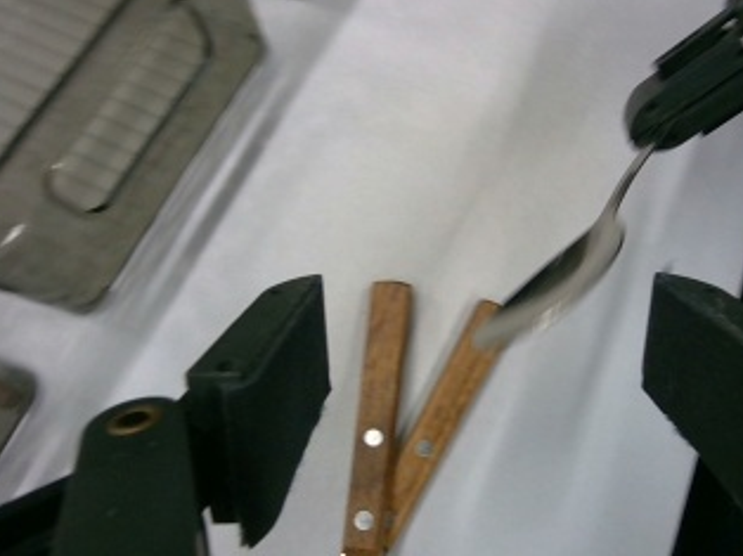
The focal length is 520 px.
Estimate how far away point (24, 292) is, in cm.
17.4
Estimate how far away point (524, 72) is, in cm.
24.9
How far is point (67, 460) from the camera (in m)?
0.19
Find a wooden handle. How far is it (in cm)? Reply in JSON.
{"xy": [365, 528], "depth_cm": 17.0}
